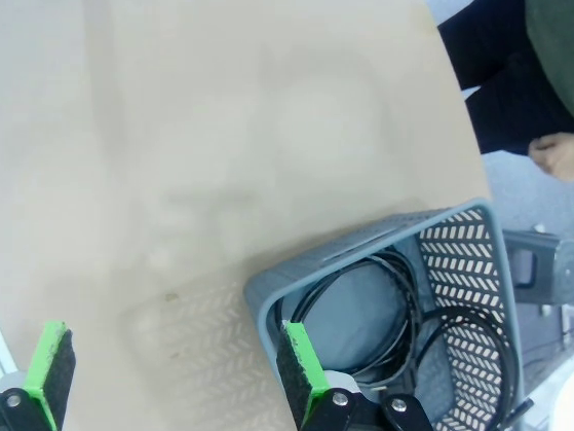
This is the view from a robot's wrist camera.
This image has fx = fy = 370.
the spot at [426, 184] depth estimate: 38.8cm.
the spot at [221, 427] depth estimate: 34.5cm.
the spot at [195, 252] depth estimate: 34.3cm.
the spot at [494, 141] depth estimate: 63.1cm.
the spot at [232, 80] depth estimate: 35.0cm.
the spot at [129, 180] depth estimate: 33.1cm.
